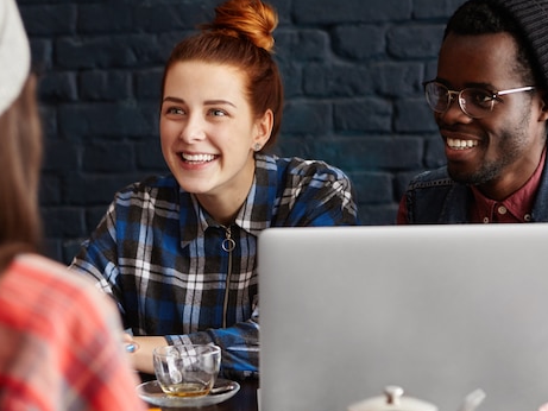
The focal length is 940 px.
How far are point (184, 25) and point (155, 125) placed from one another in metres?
0.28

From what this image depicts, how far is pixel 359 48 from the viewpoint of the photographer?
2.51 meters

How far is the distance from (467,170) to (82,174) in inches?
46.7

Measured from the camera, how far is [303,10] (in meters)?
2.52

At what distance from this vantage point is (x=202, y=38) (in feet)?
6.91

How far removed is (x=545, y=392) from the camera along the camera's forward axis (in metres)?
1.19

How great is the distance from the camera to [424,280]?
1.15m

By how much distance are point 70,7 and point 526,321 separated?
1.82m

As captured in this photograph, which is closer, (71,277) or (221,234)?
(71,277)

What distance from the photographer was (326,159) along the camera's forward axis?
101 inches

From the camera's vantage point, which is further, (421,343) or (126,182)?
(126,182)

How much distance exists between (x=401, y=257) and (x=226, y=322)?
0.94 m

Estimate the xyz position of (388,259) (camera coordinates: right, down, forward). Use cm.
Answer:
(14, 7, 114)

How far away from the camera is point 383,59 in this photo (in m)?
2.51

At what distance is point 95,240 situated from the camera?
2088 millimetres

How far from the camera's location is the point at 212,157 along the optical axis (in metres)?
2.07

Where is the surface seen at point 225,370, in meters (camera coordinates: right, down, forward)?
(-0.09, 0.29, 1.66)

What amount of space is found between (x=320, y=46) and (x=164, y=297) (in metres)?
0.86

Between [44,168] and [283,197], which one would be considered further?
[44,168]

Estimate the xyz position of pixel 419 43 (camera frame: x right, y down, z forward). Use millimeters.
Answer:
(381, -426, 2494)

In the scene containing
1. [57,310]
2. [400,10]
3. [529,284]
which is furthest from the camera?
[400,10]

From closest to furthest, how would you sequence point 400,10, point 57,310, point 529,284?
point 57,310 → point 529,284 → point 400,10

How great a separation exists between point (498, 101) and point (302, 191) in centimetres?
48
